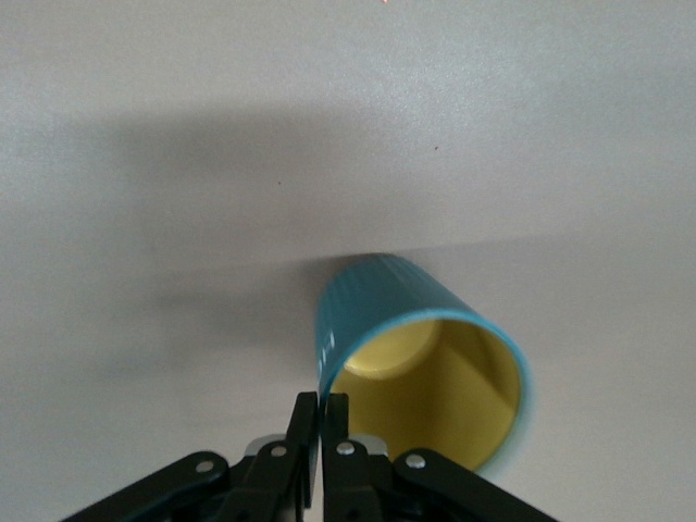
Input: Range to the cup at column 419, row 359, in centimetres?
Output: 24.0
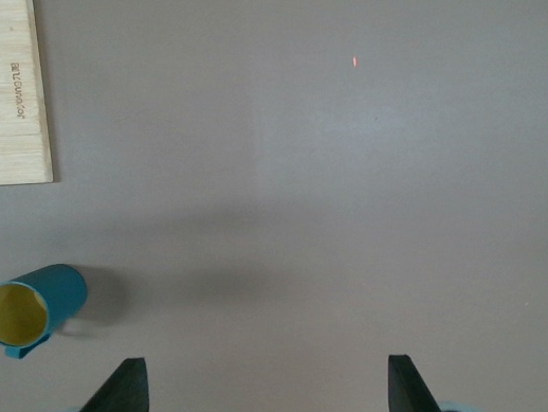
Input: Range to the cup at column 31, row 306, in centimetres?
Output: 56.4
